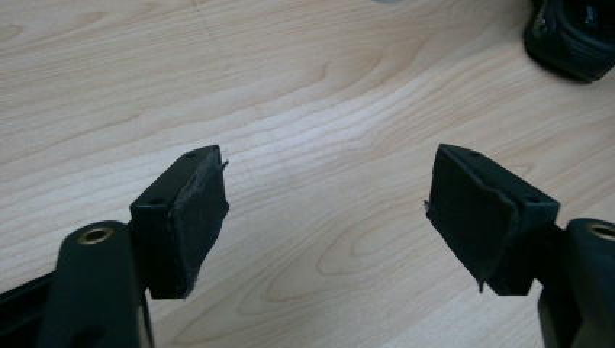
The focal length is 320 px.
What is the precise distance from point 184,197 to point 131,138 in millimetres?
131

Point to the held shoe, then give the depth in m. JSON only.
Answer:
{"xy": [573, 36], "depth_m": 0.252}

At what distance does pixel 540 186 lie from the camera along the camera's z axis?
21.8 cm

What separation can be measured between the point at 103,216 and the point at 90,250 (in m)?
0.113

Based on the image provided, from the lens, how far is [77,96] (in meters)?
0.189

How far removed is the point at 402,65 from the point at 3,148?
10.30 inches

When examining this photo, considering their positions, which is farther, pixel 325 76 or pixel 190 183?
pixel 325 76

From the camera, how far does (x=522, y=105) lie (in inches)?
9.92

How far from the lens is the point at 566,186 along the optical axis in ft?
0.728

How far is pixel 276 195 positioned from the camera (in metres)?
0.183

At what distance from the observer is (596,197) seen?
0.222 m

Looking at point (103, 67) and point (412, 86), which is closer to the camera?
point (103, 67)

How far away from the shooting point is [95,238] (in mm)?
73

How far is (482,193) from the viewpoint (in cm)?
8.1

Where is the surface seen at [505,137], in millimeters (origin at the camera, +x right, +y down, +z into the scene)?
(147, -28, 233)

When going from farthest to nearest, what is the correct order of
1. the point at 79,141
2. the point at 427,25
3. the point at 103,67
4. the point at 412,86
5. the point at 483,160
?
1. the point at 427,25
2. the point at 412,86
3. the point at 103,67
4. the point at 79,141
5. the point at 483,160

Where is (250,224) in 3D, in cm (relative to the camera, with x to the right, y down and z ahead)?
(-3.1, 2.7, 17.2)

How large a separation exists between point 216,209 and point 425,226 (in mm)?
136
